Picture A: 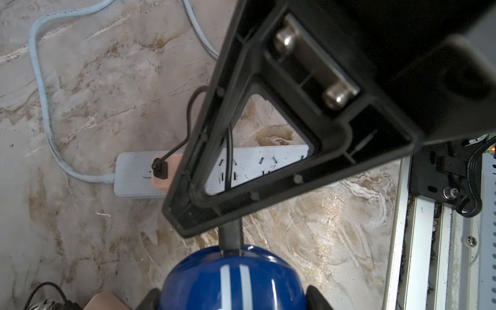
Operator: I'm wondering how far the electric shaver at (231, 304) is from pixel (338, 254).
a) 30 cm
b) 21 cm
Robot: b
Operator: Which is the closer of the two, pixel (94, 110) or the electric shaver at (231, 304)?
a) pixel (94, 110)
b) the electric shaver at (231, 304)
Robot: b
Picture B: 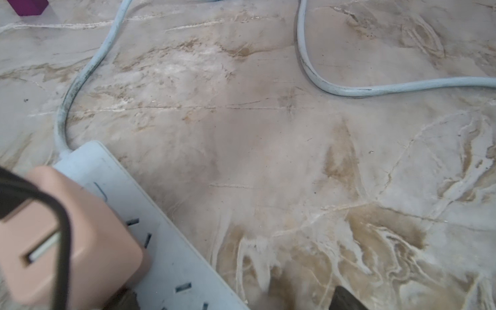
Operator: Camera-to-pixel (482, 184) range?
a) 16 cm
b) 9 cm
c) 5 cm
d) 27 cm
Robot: a
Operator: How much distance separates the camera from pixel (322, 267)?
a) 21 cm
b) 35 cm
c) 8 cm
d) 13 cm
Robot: d
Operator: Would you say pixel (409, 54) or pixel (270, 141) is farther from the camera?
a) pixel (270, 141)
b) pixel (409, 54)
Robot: b
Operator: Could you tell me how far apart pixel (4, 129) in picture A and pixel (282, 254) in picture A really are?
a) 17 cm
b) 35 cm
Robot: b
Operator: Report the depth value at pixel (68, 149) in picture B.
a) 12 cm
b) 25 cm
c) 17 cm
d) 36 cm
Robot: c
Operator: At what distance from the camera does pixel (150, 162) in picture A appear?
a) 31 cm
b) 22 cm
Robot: b
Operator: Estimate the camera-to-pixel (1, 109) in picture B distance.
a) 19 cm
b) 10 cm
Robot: a
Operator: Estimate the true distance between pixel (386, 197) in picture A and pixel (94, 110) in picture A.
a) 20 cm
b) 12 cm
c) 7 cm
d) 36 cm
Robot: d
